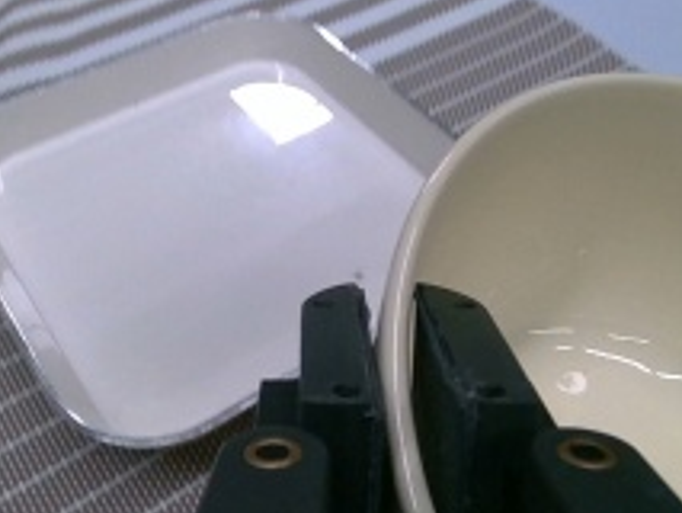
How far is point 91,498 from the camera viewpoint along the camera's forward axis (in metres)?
0.171

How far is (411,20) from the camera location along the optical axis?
1.043 ft

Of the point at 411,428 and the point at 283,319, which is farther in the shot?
the point at 283,319

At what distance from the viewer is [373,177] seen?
248 mm

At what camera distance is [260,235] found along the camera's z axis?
0.230 metres

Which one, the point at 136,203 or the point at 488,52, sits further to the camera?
the point at 488,52

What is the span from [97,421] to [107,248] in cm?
6.6

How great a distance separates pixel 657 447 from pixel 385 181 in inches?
4.86

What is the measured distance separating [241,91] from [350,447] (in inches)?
8.77

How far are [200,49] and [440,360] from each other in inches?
8.91

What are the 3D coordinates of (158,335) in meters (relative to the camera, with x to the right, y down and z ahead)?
(-0.054, 0.023, 0.202)

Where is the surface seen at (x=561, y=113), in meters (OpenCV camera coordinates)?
(0.042, -0.027, 0.138)

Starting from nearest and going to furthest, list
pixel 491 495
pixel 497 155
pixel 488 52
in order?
pixel 491 495, pixel 497 155, pixel 488 52

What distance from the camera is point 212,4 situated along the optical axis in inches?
12.62

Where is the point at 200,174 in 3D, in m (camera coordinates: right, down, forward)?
(-0.050, -0.029, 0.248)

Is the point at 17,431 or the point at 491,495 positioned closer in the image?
the point at 491,495

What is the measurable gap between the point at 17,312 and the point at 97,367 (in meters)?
0.032

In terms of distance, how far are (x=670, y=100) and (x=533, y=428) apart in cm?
9.5

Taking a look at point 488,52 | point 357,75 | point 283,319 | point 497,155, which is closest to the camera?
point 497,155

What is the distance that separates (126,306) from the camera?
0.208 meters

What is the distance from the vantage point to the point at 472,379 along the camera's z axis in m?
0.077

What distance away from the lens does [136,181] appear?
24.4 cm

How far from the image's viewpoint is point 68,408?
169 millimetres
